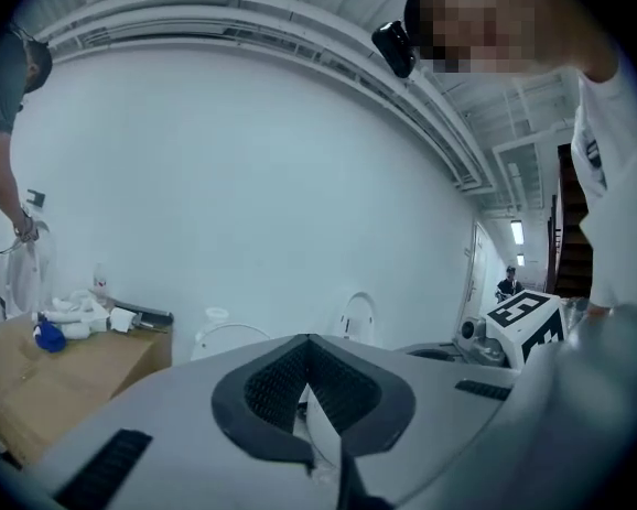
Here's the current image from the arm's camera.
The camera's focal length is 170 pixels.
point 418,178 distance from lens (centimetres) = 141.9
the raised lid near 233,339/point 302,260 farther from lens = point 302,260
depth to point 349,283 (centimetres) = 109.8
